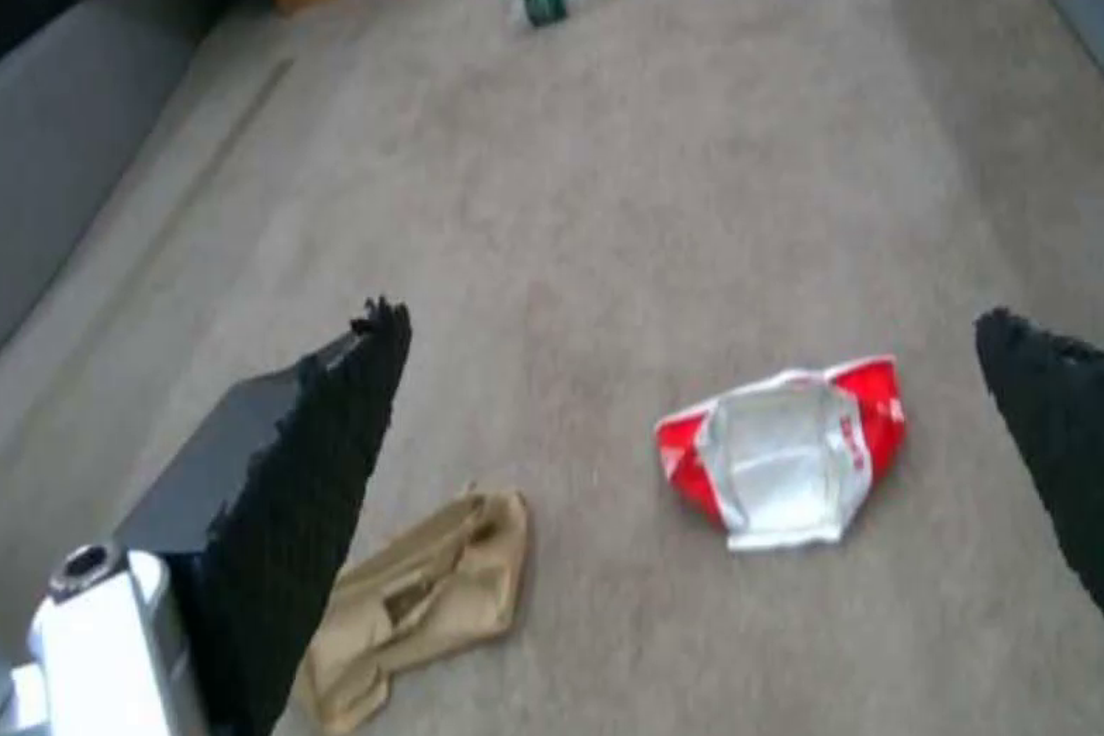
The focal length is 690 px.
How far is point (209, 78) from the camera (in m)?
1.257
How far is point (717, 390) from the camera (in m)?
0.506
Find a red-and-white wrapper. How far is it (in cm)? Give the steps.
Position in the image: (782, 455)
Edges: (667, 478), (900, 442)
Span in the image = √((900 − 667)² + (478 − 442)²) = 236 px
Actual span ≈ 14.3 cm
Distance from the camera = focal length × actual span ÷ span in the image = 690 × 14.3 ÷ 236 = 41.8 cm
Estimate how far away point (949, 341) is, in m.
0.476
